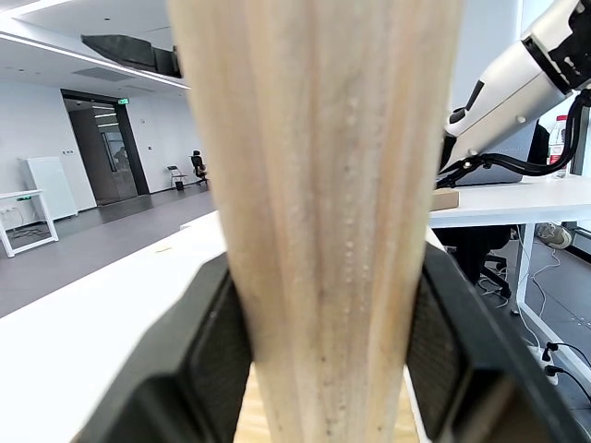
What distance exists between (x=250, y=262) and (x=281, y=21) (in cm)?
4.6

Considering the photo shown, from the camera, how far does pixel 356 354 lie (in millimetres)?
70

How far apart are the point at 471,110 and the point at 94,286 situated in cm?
59.2

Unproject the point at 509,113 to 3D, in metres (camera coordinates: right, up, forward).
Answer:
(0.185, 0.114, 0.263)

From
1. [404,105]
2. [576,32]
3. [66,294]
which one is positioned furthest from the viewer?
[66,294]

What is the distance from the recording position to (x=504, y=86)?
25.6cm

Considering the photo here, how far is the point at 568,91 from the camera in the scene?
0.239 metres

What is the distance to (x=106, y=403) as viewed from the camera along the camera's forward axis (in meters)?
0.045

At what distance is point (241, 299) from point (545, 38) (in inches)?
12.64

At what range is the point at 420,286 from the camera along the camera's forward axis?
0.066m

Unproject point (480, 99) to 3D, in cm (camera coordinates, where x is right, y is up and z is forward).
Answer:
(16.2, 13.2, 27.0)

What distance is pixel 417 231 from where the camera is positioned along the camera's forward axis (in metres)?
0.061

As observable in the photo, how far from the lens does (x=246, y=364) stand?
7.4 centimetres

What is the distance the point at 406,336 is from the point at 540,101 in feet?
0.963

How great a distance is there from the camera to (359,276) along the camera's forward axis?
62mm

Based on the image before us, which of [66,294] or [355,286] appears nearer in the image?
[355,286]

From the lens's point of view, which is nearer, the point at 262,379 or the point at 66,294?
the point at 262,379

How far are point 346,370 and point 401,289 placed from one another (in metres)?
0.026

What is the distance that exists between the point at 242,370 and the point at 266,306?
0.019 metres

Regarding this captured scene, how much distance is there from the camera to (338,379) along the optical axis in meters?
0.073

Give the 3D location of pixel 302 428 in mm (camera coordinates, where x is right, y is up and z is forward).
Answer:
(-3, -56, 81)

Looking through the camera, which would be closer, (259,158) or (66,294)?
(259,158)

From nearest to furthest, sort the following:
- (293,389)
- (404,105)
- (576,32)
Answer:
(404,105) → (293,389) → (576,32)
